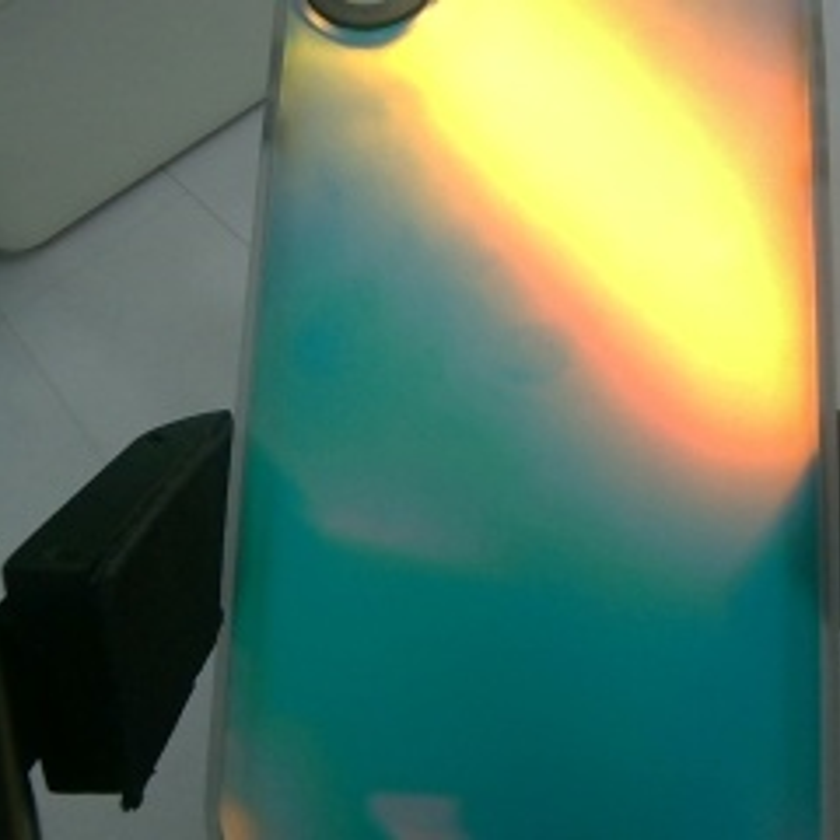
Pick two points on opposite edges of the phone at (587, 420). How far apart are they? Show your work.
True span ≈ 6.2 cm
Opposite edges: (239, 420), (831, 420)
Span in pixels = 831 − 239 = 592 px
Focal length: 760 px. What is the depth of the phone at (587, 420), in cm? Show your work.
Depth = focal length × true span / span in pixels = 760 × 6.2 / 592 = 8.0 cm
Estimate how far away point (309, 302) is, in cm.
8.3
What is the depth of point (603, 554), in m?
0.08
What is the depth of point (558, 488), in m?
0.08
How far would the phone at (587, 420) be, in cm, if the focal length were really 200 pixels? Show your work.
Depth = focal length × true span / span in pixels = 200 × 6.2 / 592 = 2.1 cm
